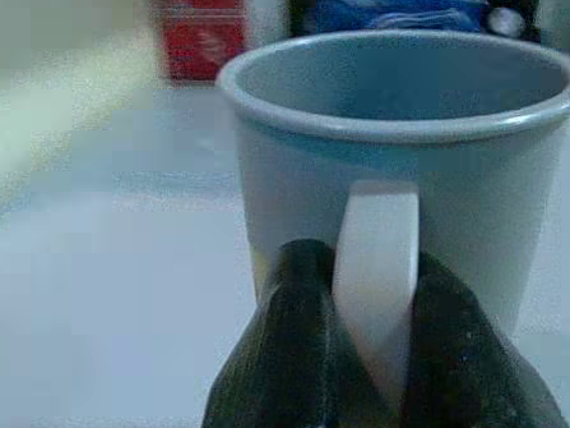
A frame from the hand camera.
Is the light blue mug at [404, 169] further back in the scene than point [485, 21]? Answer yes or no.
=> no
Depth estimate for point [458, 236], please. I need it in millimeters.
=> I'd say 100mm.
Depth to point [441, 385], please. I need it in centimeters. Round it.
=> The depth is 6cm.
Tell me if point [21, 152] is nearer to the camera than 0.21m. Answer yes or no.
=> no
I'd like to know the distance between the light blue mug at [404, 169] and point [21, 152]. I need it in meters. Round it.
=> About 0.47m, straight-line.
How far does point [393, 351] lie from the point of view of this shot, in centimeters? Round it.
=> Somewhere near 7cm.
